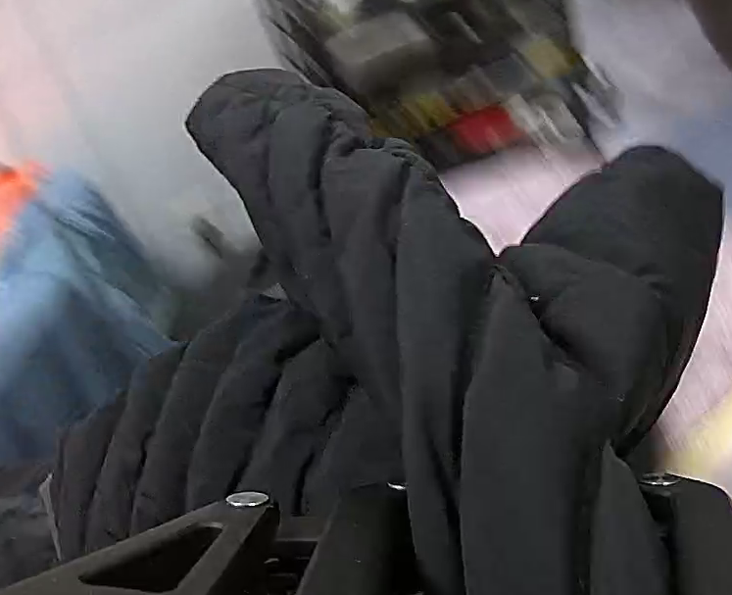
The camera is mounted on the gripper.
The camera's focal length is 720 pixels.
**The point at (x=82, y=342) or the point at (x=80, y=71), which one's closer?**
Going with the point at (x=82, y=342).

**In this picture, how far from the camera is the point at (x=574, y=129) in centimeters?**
Somewhere near 92.6 centimetres.

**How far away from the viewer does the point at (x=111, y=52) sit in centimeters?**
About 131.1 centimetres from the camera.

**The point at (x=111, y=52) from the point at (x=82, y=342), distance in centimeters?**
Roughly 64.8 centimetres in a straight line.

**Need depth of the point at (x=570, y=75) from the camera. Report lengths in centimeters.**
About 94.9 centimetres.

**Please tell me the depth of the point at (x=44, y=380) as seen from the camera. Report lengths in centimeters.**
Close to 89.8 centimetres.

